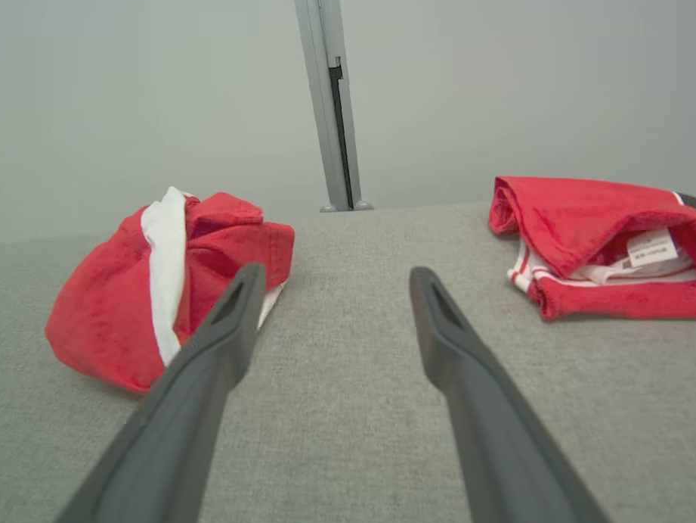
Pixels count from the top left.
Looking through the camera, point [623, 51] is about 0.532 m away.
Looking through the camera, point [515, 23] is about 0.531 m away.
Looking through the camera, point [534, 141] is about 0.621 m away.
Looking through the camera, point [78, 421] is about 0.216 m away.
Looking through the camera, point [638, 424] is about 0.178 m away.
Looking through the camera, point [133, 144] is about 0.709 m away.
